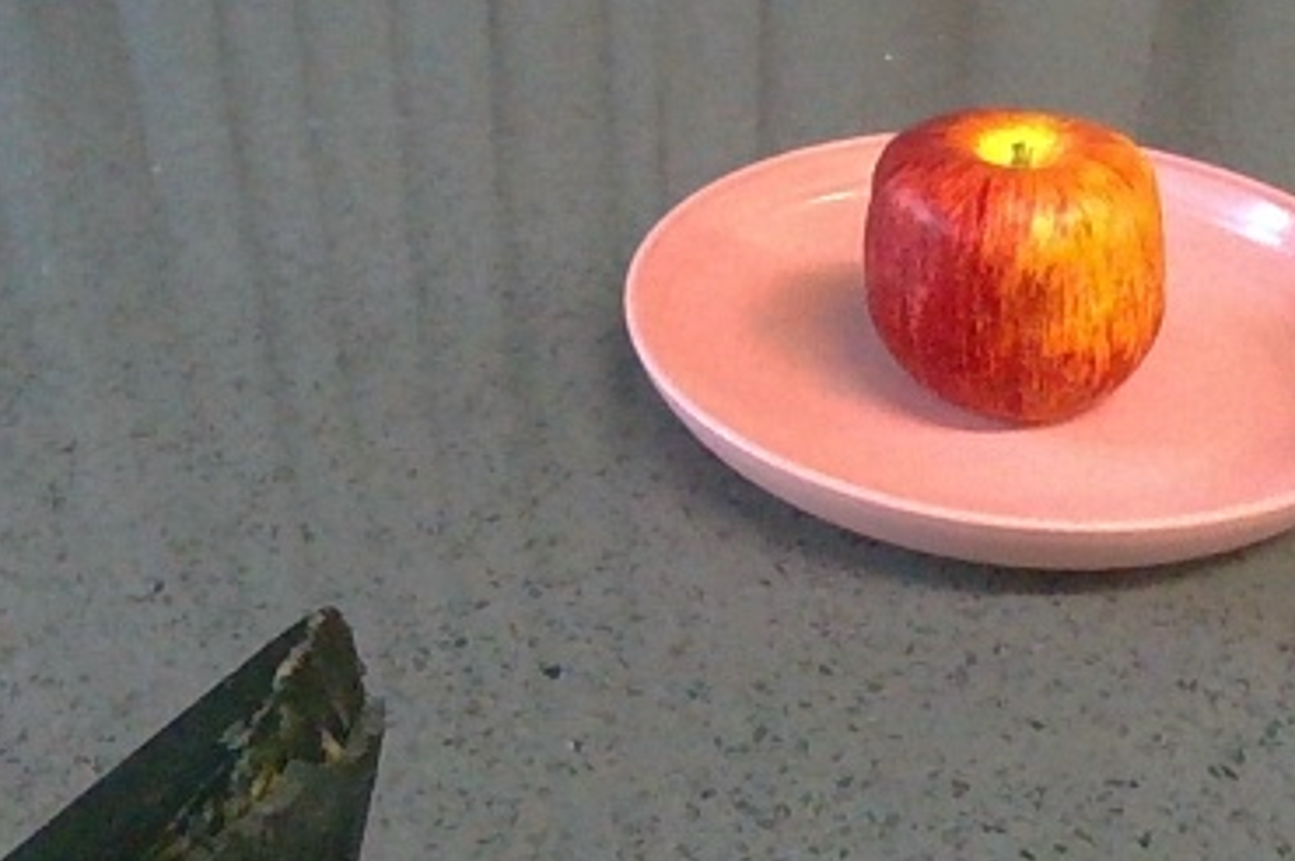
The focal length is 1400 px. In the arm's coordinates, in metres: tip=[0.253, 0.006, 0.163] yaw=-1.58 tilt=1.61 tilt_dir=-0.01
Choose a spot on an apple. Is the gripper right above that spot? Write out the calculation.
Apple: at (1009, 264)
Where the gripper would land: below the image
Offset right in the image ≈ 0.037 m
Offset up in the image ≈ 0.193 m
Image right, in the arm's axes = (cos(yaw), sin(yaw)) = (cos(-1.58), sin(-1.58)) = (-0.009, -1.000)
Image up, in the arm's axes = (-sin(yaw), cos(yaw)) = (1.000, -0.009)
Move = offset right · image right + offset up · image up = 0.037 · (-0.009, -1.000) + 0.193 · (1.000, -0.009) = (0.193, -0.039) m
Goal = tip + move = (0.253, 0.006) + (0.193, -0.039) = (0.446, -0.033) m
Length of the move = √(0.193² + (-0.039)²) = 0.197 m
Lined up (within 0.02 m)? 0.197 ≥ 0.02, so no
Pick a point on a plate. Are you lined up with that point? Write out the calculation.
Plate: at (1289, 400)
Where the gripper would land: below the image
Offset right in the image ≈ 0.114 m
Offset up in the image ≈ 0.215 m
Image right, in the arm's axes = (cos(yaw), sin(yaw)) = (cos(-1.58), sin(-1.58)) = (-0.009, -1.000)
Image up, in the arm's axes = (-sin(yaw), cos(yaw)) = (1.000, -0.009)
Move = offset right · image right + offset up · image up = 0.114 · (-0.009, -1.000) + 0.215 · (1.000, -0.009) = (0.214, -0.116) m
Goal = tip + move = (0.253, 0.006) + (0.214, -0.116) = (0.467, -0.110) m
Length of the move = √(0.214² + (-0.116)²) = 0.243 m
Lined up (within 0.02 m)? 0.243 ≥ 0.02, so no
